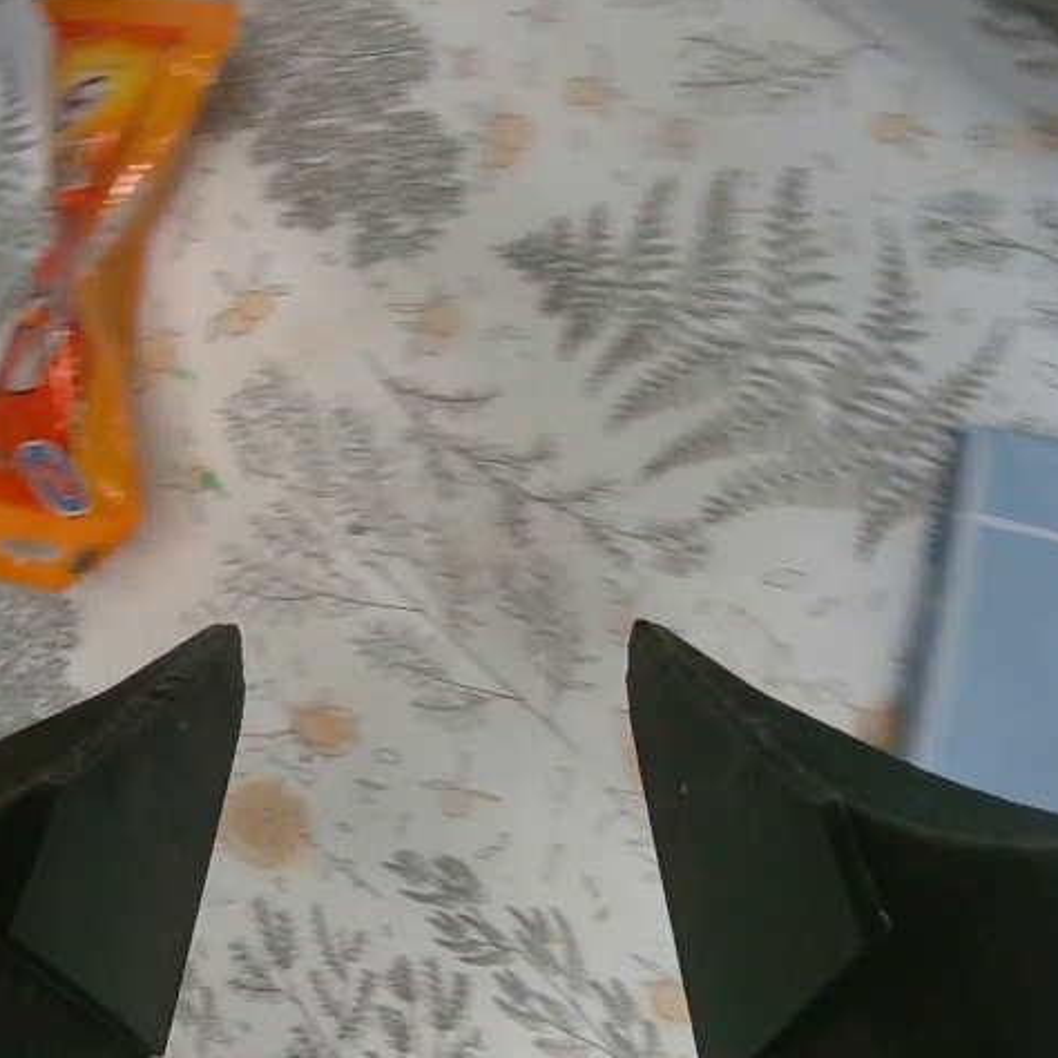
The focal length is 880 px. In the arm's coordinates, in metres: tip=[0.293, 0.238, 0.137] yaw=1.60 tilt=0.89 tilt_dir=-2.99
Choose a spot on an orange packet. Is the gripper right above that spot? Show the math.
Orange packet: at (52, 494)
Where the gripper would land: (502, 598)
Offset right in the image ≈ -0.128 m
Offset up in the image ≈ 0.031 m
Image right, in the arm's axes = (cos(yaw), sin(yaw)) = (cos(1.60), sin(1.60)) = (-0.029, 1.000)
Image up, in the arm's axes = (-sin(yaw), cos(yaw)) = (-1.000, -0.029)
Move = offset right · image right + offset up · image up = -0.128 · (-0.029, 1.000) + 0.031 · (-1.000, -0.029) = (-0.027, -0.129) m
New position = tip + move = (0.293, 0.238) + (-0.027, -0.129) = (0.266, 0.109) m
Length of the move = √((-0.027)² + (-0.129)²) = 0.132 m
Lined up (within 0.02 m)? 0.132 ≥ 0.02, so no
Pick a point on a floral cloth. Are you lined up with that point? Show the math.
Floral cloth: at (579, 311)
Where the gripper would land: (502, 598)
Offset right in the image ≈ 0.024 m
Offset up in the image ≈ 0.086 m
Image right, in the arm's axes = (cos(yaw), sin(yaw)) = (cos(1.60), sin(1.60)) = (-0.029, 1.000)
Image up, in the arm's axes = (-sin(yaw), cos(yaw)) = (-1.000, -0.029)
Move = offset right · image right + offset up · image up = 0.024 · (-0.029, 1.000) + 0.086 · (-1.000, -0.029) = (-0.087, 0.022) m
New position = tip + move = (0.293, 0.238) + (-0.087, 0.022) = (0.206, 0.260) m
Length of the move = √((-0.087)² + 0.022²) = 0.090 m
Lined up (within 0.02 m)? 0.090 ≥ 0.02, so no
